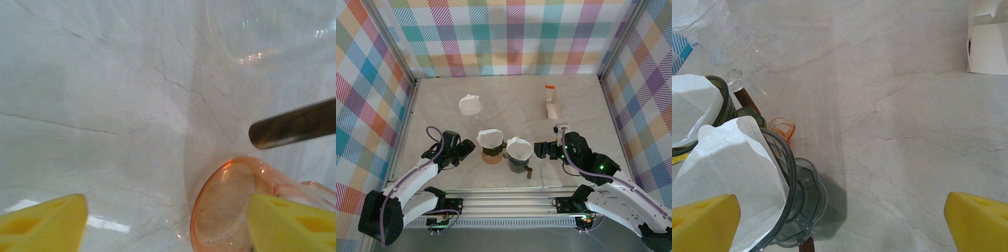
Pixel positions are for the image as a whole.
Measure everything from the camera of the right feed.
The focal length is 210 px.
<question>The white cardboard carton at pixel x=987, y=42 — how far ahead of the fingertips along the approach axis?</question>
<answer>roughly 29.5 cm</answer>
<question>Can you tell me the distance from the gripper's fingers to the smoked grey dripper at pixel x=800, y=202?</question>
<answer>roughly 13.9 cm</answer>
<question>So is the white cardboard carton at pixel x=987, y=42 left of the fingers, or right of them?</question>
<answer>right</answer>
